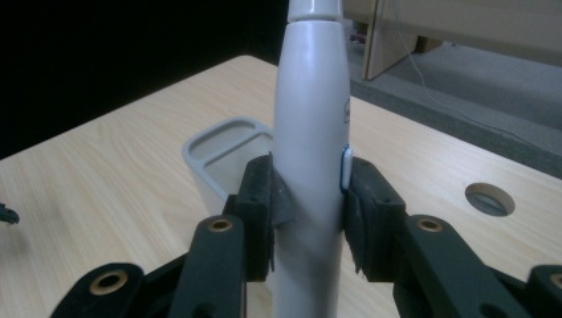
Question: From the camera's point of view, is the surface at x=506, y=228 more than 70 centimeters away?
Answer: No

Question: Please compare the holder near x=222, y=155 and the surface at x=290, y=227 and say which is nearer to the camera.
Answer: The surface at x=290, y=227

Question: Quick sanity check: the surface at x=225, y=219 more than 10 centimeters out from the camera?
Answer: No

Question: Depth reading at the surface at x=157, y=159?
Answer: 41.4 centimeters

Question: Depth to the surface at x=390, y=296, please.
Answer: 26.0 centimeters

